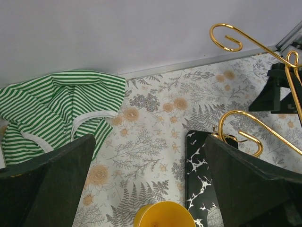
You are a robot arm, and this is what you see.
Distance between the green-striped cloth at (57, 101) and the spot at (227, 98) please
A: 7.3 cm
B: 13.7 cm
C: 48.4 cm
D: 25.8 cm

C: 48.4 cm

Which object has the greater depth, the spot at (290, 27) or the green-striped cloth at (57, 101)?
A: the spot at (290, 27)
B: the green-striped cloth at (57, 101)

A: the spot at (290, 27)

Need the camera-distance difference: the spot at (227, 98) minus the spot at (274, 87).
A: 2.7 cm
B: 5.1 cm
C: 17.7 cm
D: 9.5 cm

C: 17.7 cm

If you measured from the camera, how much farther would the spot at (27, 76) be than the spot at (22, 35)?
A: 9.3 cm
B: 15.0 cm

A: 9.3 cm

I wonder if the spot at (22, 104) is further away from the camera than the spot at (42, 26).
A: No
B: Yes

B: Yes

